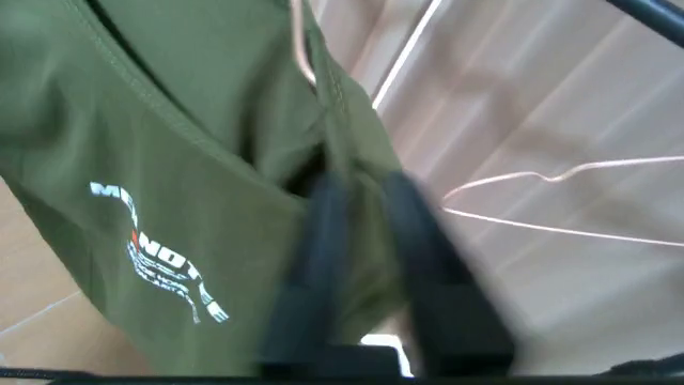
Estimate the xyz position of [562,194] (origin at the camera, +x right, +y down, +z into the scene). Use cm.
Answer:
(39.8, -0.1, 61.6)

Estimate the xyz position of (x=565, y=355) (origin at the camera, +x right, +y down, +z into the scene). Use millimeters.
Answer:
(522, 374, 795)

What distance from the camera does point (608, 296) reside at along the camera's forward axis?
0.67 metres

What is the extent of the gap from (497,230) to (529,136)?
0.22m

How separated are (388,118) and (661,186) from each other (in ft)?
1.54

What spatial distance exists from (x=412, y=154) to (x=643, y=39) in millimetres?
401

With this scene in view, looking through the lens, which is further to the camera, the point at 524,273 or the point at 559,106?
the point at 524,273

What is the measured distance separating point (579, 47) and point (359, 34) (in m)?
0.36

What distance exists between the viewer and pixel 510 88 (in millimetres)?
575

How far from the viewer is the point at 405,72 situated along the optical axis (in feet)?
2.16

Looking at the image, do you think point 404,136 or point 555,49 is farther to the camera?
point 404,136

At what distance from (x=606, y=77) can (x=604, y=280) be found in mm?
389

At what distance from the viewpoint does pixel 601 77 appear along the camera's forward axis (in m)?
0.51

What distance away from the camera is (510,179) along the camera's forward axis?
2.148 ft

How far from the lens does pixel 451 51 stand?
0.60 meters

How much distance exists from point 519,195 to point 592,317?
313 millimetres

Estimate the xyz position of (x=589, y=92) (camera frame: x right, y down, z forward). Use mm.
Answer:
(379, -156, 522)

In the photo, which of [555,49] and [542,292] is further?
[542,292]

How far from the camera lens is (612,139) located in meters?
0.54

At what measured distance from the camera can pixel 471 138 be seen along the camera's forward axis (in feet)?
2.14

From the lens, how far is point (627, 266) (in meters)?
0.62
